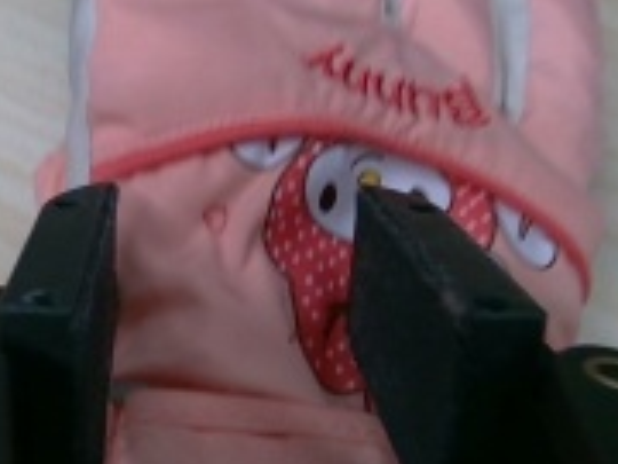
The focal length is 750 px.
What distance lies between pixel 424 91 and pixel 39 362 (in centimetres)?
9.1

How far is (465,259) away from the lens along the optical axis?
0.083 m

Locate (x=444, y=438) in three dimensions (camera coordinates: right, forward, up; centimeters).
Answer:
(1.3, 7.8, -2.0)

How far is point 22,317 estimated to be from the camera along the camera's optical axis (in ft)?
0.221

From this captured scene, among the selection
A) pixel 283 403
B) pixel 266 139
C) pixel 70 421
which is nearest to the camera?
pixel 70 421

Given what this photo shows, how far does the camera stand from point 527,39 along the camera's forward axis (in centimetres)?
16.2

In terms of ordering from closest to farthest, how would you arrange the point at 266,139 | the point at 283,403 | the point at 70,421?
the point at 70,421 → the point at 283,403 → the point at 266,139

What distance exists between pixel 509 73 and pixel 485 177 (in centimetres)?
3.8

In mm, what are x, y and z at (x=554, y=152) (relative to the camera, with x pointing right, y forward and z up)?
(45, 150, 15)

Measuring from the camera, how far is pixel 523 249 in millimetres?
133

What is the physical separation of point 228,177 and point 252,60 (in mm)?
23

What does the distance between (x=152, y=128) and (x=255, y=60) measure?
2.3 cm

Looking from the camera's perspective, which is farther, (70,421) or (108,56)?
(108,56)

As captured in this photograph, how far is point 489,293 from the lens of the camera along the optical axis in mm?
77

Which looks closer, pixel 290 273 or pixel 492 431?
pixel 492 431

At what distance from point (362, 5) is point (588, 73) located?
0.048m

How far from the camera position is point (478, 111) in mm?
140

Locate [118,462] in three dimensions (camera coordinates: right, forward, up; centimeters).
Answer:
(-2.4, 9.5, -3.0)

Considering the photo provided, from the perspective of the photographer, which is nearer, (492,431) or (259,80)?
(492,431)

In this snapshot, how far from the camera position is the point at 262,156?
0.126 m

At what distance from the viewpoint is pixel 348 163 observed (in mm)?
129

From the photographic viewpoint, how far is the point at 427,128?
132mm

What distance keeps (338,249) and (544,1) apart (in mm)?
80
